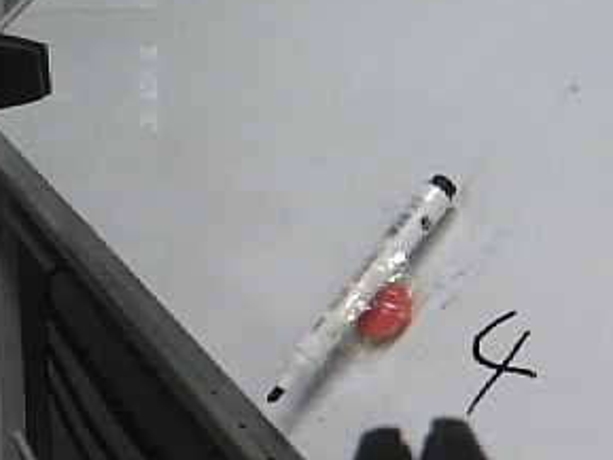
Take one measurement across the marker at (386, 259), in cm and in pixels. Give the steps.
Real span ≈ 13.2 cm
Edge pixels: (274, 401), (450, 180)
Apparent span = √((450 − 274)² + (401 − 180)²) = 283 px
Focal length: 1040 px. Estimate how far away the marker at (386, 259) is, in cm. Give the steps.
Depth = focal length × real span ÷ apparent span = 1040 × 13.2 ÷ 283 = 48.5 cm
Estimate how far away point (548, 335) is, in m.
0.420
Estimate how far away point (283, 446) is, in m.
0.465
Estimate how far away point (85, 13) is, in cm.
87.9
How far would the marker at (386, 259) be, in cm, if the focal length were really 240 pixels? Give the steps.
Depth = focal length × real span ÷ apparent span = 240 × 13.2 ÷ 283 = 11.2 cm
